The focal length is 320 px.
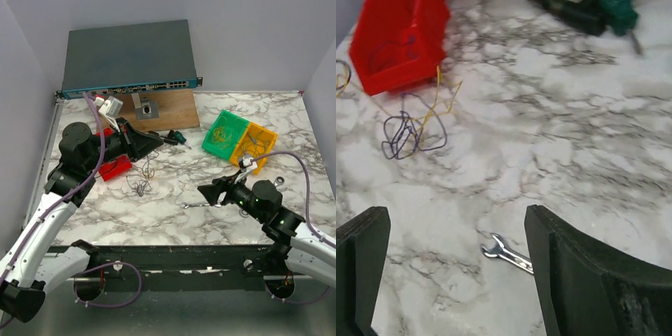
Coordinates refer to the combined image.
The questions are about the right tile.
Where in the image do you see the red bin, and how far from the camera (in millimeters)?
(401,33), 540 millimeters

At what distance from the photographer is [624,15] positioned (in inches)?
13.91

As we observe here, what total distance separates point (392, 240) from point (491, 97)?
213 millimetres

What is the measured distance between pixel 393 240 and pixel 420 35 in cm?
26.1

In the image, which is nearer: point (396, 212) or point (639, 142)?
point (639, 142)

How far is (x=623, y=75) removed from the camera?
350 millimetres

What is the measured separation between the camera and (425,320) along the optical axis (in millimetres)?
309

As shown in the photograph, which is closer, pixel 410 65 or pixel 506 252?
pixel 506 252

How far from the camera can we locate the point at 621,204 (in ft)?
0.961

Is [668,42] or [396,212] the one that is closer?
[668,42]

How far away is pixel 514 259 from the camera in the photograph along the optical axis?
30.3 cm

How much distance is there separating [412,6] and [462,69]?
0.561 feet

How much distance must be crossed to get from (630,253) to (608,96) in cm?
16.1

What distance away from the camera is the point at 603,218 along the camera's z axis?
0.293 meters

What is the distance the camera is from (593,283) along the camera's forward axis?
7.2 centimetres

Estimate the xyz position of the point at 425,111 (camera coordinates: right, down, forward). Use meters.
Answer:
(-0.111, -0.078, 0.441)

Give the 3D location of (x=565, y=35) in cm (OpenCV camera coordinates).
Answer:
(7.5, -16.2, 40.5)

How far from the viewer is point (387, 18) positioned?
0.522 metres
